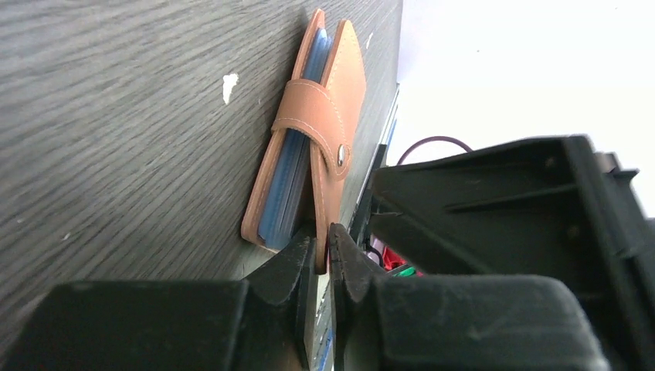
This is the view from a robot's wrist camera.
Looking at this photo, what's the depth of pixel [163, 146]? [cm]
7.8
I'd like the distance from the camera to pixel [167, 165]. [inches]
3.1
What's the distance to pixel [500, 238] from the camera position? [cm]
12.8
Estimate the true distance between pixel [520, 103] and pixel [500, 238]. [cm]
56.2
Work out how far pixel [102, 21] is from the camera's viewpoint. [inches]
2.3
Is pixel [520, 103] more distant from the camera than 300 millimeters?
Yes
